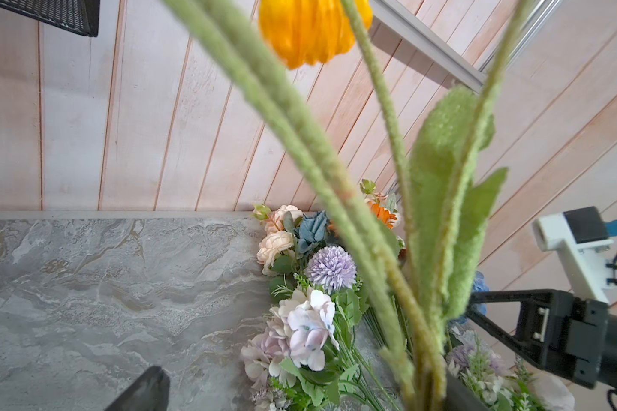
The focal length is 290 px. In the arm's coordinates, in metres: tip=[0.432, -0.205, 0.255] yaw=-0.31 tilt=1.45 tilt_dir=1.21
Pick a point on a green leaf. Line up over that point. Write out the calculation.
Green leaf: pixel (284, 262)
Where the gripper would land: (289, 380)
Error right in the picture ≈ 0.083 m
Error up in the picture ≈ 0.286 m
Picture right, in the arm's axes = (cos(yaw), sin(yaw)) = (cos(-0.31), sin(-0.31)) = (0.952, -0.305)
Picture up, in the arm's axes = (-sin(yaw), cos(yaw)) = (0.305, 0.952)
Move = error right × picture right + error up × picture up = 0.083 × (0.952, -0.305) + 0.286 × (0.305, 0.952) = (0.166, 0.247) m
Goal = tip + move = (0.432, -0.205) + (0.166, 0.247) = (0.598, 0.042) m
Distance to move = √(0.166² + 0.247²) = 0.298 m
Lined up before moving (within 0.02 m)? 0.298 ≥ 0.02, so no
